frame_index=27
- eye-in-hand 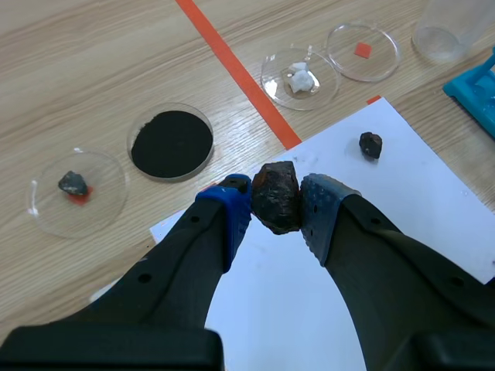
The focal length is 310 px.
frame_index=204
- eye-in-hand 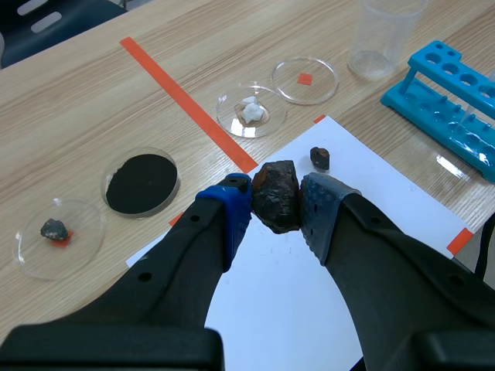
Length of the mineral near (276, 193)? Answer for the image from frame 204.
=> Roughly 0.034m.
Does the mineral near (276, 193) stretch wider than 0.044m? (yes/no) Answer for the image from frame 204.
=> No.
